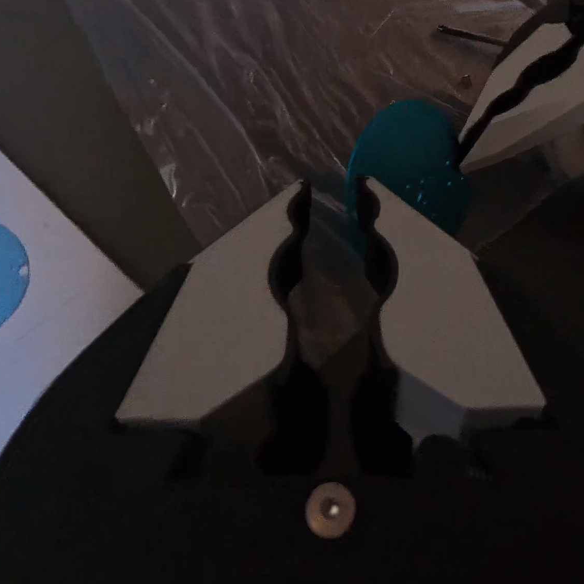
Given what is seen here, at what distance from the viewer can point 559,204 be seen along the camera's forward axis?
0.237 meters

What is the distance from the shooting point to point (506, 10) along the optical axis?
257 mm

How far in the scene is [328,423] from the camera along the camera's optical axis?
0.531 feet

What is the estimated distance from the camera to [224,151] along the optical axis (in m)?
0.163

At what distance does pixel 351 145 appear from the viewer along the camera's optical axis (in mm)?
186

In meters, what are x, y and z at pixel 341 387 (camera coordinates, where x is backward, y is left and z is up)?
(-0.166, -0.020, -0.034)

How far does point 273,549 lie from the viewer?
5.3cm

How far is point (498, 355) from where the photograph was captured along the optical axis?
0.073m

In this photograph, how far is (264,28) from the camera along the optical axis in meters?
0.179

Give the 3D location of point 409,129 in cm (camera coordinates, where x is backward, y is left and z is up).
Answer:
(-16.4, -5.1, 7.0)

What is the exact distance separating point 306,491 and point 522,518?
0.085 ft

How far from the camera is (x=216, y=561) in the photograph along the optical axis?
5.3cm

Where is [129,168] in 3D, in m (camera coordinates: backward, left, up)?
(-0.150, 0.056, 0.046)
